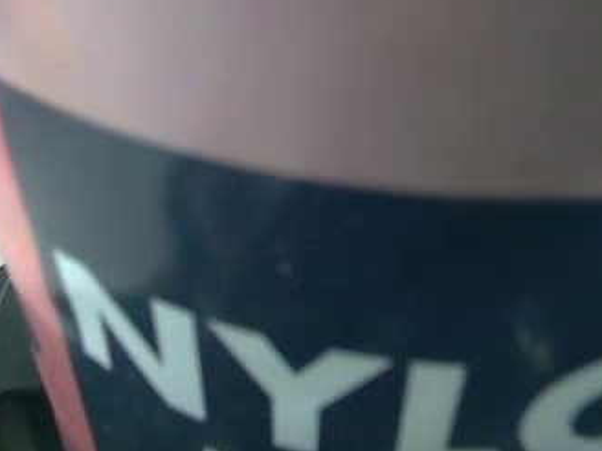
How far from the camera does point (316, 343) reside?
0.158 ft

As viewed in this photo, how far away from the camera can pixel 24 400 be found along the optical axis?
0.062 metres

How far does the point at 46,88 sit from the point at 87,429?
0.097 feet

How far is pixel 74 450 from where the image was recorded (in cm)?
6.3

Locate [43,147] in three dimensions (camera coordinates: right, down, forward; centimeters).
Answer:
(-1.7, -0.5, 4.6)

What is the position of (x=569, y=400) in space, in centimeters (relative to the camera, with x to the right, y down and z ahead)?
(1.8, 1.2, 5.2)

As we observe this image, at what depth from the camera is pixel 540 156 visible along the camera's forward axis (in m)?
0.039

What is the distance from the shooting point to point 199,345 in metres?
0.051

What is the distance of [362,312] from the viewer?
0.046 m

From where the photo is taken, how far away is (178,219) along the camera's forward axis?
1.75 inches

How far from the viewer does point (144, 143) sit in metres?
0.042

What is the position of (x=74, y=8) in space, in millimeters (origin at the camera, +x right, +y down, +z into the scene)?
(-12, -12, 38)

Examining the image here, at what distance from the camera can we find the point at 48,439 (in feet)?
0.214

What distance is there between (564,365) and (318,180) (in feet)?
0.071
